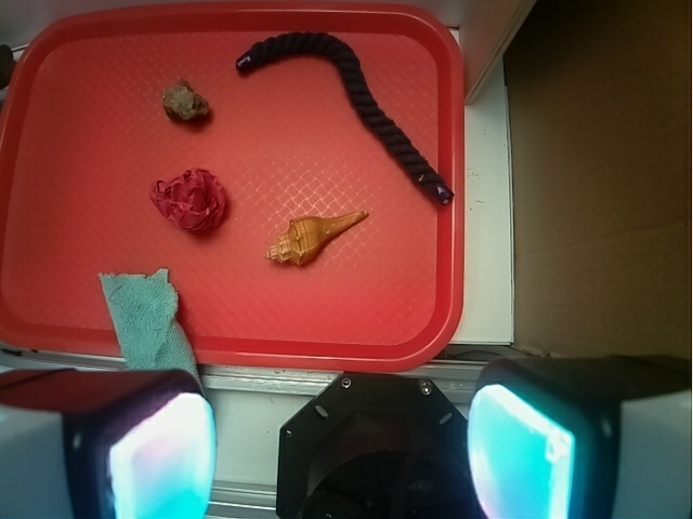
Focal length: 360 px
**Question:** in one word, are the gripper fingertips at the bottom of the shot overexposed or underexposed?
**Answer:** overexposed

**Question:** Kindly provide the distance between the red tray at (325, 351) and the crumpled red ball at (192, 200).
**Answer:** That's roughly 14.7 cm.

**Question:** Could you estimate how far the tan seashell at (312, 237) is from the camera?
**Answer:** 26.2 cm from the camera.

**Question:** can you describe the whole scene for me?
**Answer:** a red tray sits below the gripper with a few small things spread out on it, including a spiral shell, a dark twisted rope, a crumpled pinkish-red ball and a small brownish lump. a teal cloth hangs over the tray's near edge. there's a brown cardboard surface off to the right, and two glowing fingertips show at the bottom.

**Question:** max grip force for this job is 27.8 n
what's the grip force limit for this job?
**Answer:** 27.8 n

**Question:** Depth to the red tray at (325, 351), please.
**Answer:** Close to 27.1 cm.

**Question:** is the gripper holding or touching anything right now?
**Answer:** no, the gripper is open and there's nothing between its fingers.

